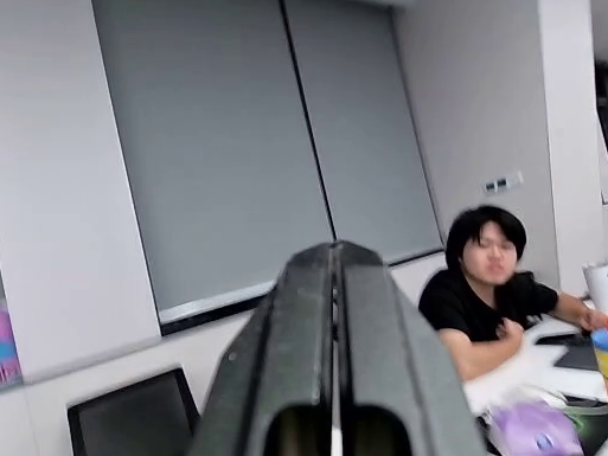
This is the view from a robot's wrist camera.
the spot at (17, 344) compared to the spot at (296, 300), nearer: the spot at (296, 300)
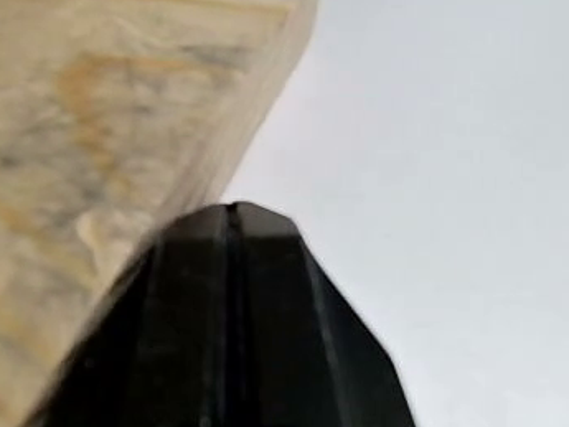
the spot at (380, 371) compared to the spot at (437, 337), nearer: the spot at (380, 371)
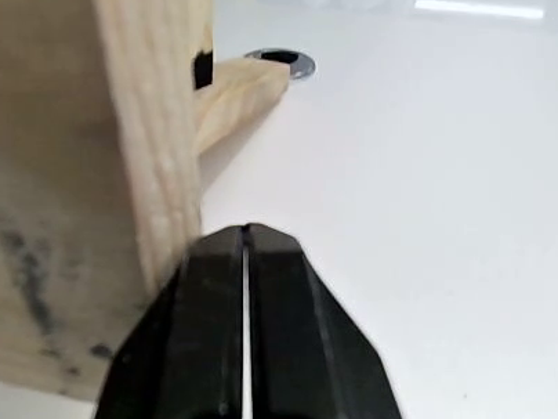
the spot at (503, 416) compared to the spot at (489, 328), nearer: the spot at (503, 416)
